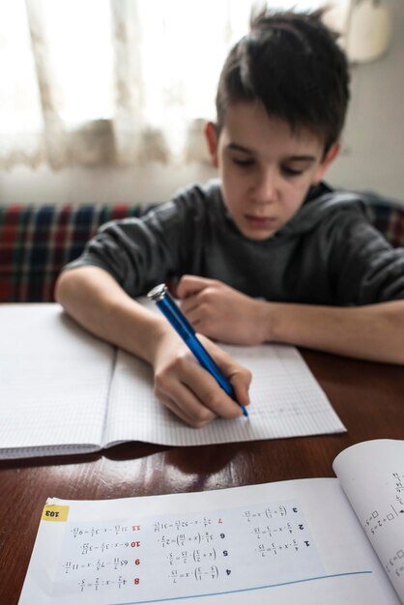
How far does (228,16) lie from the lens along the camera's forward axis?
112 centimetres

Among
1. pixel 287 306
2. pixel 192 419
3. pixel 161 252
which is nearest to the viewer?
pixel 192 419

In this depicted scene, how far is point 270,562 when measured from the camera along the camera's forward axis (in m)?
0.30

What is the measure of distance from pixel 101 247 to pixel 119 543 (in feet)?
1.77

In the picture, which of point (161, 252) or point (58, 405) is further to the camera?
point (161, 252)

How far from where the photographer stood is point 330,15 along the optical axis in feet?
3.45

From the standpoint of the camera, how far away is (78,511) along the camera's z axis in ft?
1.11

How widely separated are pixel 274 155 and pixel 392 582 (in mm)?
552

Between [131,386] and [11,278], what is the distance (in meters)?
0.91

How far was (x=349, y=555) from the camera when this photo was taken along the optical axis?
0.30 m

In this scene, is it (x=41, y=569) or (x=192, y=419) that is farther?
(x=192, y=419)

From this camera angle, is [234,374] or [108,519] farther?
[234,374]

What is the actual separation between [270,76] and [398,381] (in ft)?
1.58

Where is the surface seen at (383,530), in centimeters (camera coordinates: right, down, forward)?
(14, 17, 31)

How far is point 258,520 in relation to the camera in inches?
12.9

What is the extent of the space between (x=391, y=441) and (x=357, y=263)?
0.41 metres

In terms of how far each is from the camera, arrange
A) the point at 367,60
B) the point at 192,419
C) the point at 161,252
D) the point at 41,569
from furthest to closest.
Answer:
the point at 367,60, the point at 161,252, the point at 192,419, the point at 41,569

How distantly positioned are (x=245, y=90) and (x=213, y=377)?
0.46 meters

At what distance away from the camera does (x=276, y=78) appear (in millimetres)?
622

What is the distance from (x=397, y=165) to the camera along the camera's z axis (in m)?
1.34

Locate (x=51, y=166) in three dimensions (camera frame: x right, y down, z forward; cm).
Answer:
(-47, -42, 127)

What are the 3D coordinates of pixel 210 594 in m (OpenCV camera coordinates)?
(0.01, 0.20, 0.28)

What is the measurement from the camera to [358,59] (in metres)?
1.19
